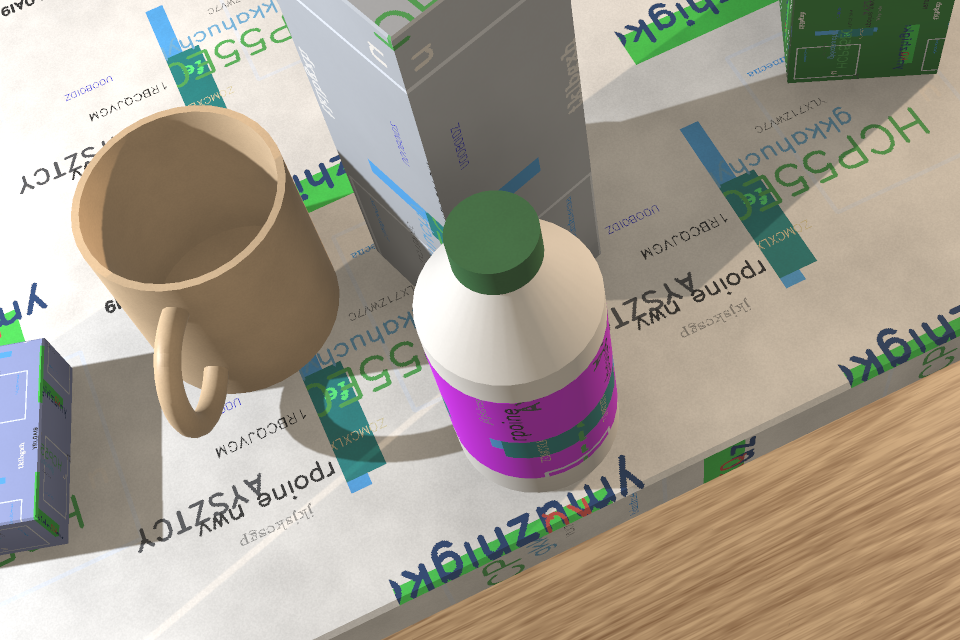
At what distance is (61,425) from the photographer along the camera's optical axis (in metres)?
0.55

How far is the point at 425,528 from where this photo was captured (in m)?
0.52

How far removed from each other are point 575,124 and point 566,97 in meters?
0.02

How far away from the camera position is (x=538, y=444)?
478 mm

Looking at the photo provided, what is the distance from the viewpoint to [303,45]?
17.82 inches

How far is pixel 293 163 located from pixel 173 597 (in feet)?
0.66

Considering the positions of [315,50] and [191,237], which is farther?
[191,237]

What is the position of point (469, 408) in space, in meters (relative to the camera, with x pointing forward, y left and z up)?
(0.461, 0.004, -0.030)

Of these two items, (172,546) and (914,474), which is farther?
(914,474)

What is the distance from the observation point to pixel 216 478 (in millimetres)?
540

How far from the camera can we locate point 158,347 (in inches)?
19.04

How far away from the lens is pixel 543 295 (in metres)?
0.42

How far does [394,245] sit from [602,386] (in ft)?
0.39

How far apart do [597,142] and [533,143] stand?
128 millimetres

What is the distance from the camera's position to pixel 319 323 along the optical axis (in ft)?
1.81

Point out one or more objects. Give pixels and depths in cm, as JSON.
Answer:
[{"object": "bottle", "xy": [519, 344], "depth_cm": 42.8}]

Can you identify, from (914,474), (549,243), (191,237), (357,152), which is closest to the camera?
(549,243)

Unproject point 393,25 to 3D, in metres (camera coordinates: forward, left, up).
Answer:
(0.381, 0.024, 0.083)
